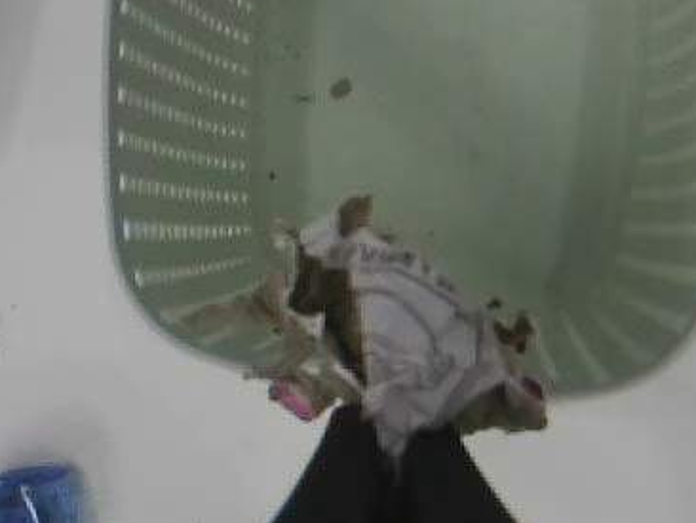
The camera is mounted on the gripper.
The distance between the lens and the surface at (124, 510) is 32.7 cm.
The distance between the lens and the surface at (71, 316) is 33.2 cm.
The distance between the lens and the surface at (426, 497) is 9.4 cm.
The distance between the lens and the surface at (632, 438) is 29.9 cm.
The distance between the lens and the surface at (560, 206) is 30.1 cm.
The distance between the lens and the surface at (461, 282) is 30.6 cm.
